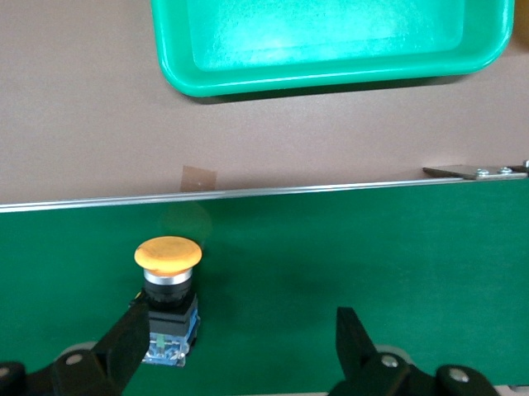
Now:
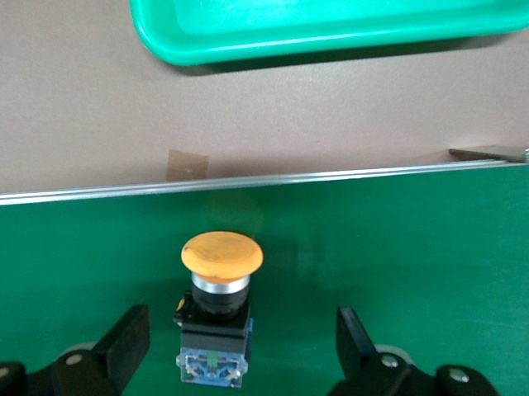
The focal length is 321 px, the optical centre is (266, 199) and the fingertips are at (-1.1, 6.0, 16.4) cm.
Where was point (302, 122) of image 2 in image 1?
[297, 143]
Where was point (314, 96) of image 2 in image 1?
[307, 122]
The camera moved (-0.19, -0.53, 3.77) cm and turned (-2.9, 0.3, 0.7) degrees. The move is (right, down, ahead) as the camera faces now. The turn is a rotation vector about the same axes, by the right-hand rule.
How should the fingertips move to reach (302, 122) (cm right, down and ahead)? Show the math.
Same point in image 1: (297, 143)
Lens distortion: small
Corrected for the turn = (297, 143) rotated by (2.9, -0.3, -0.7) degrees = (295, 126)
Disparity in x = 295 − 302 = -7 px, too small to triangulate
Depth ≈ 22.5 cm
Right of the camera = (x − centre x) × depth / focal length = (302 − 266) × 22.5 / 321 = 2.5 cm
Down from the camera = (y − centre y) × depth / focal length = (122 − 199) × 22.5 / 321 = -5.4 cm
Offset = (right, down, depth) − fingertips = (2.5, -5.4, 22.5) − (-1.1, 6.0, 16.4) = (3.6, -11.4, 6.1) cm
Would closing now pinch that exact spot? no
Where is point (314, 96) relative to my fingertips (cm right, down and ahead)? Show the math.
Same point in image 1: (307, 122)
Lens distortion: small
Corrected for the turn = (307, 122) rotated by (2.9, -0.3, -0.7) degrees = (305, 104)
Disparity in x = 305 − 314 = -9 px, too small to triangulate
Depth ≈ 22.1 cm
Right of the camera = (x − centre x) × depth / focal length = (314 − 266) × 22.1 / 321 = 3.3 cm
Down from the camera = (y − centre y) × depth / focal length = (96 − 199) × 22.1 / 321 = -7.1 cm
Offset = (right, down, depth) − fingertips = (3.3, -7.1, 22.1) − (-1.1, 6.0, 16.4) = (4.4, -13.1, 5.7) cm
Would closing now pinch that exact spot? no
